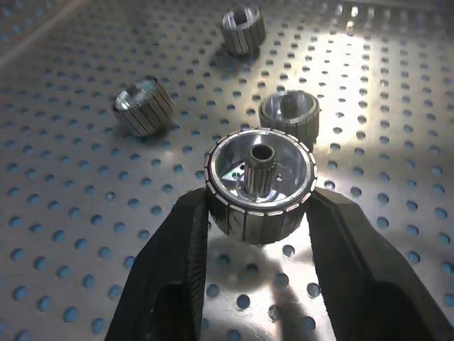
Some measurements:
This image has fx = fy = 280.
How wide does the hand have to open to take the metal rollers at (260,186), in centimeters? roughly 3.6 centimeters
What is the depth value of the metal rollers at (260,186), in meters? roughly 0.096 meters
